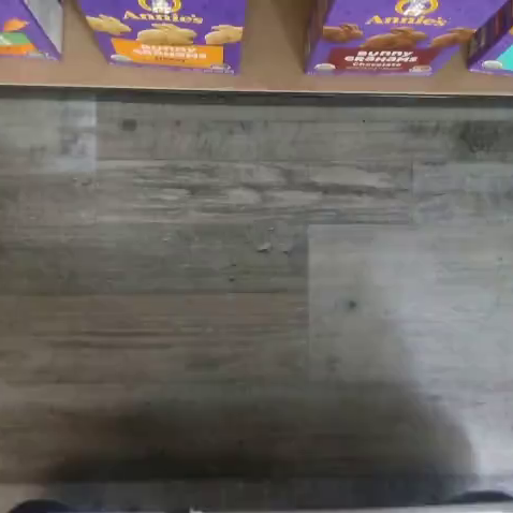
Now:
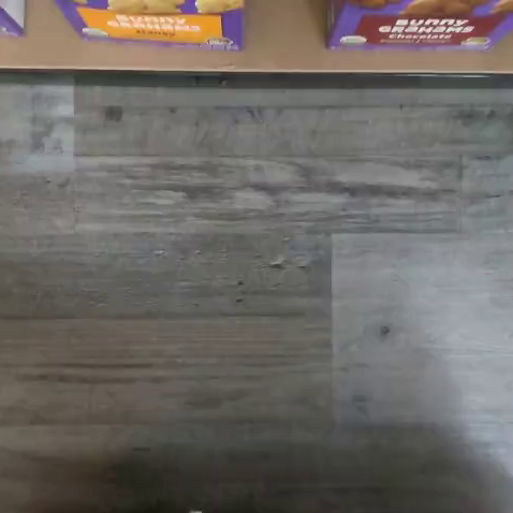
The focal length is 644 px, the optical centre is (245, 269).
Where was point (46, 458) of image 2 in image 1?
[70, 412]
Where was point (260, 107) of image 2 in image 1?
[250, 121]
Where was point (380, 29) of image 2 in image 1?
[346, 58]
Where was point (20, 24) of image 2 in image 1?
[59, 50]
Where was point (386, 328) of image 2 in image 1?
[353, 303]
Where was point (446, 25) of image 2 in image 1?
[396, 55]
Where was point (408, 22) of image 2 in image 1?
[367, 53]
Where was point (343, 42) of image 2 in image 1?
[317, 68]
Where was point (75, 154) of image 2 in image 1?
[97, 157]
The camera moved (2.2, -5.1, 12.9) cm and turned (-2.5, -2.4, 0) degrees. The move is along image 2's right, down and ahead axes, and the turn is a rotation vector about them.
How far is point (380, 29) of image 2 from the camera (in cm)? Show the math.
Match in image 1: (346, 58)
Lens distortion: small
Without the rotation = (346, 58) rotated by (2.5, 2.4, 0) degrees = (376, 25)
Parallax in x = 376 - 380 = -4 px, too small to triangulate
Depth ≈ 50.2 cm
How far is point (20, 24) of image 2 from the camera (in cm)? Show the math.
Match in image 1: (59, 50)
Lens distortion: small
Without the rotation = (59, 50) rotated by (2.5, 2.4, 0) degrees = (85, 21)
Parallax in x = 85 - 20 = 65 px
Pixels from centre = 85 - 245 = -160 px
Depth = (focal length * move right - pixels from centre * move ahead) / parallax = (644 * 2.2 - (-160) * 12.9) / 65 = (1416.8 - (-2064)) / 65 = 3480.8 / 65 = 53.6 cm
